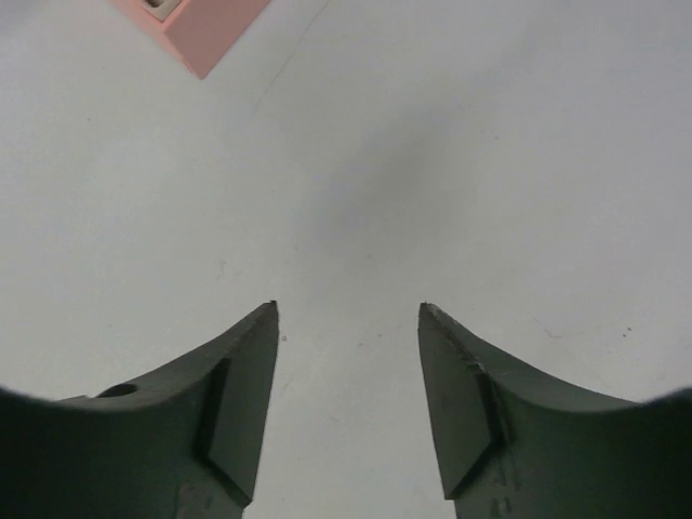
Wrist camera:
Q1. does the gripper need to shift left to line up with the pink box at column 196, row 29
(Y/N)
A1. Y

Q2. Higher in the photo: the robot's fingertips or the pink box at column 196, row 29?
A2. In the photo, the pink box at column 196, row 29 appears higher than the robot's fingertips.

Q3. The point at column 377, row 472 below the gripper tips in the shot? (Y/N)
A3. Y.

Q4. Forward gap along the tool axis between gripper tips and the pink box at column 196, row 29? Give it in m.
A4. Looks like 0.174 meters.

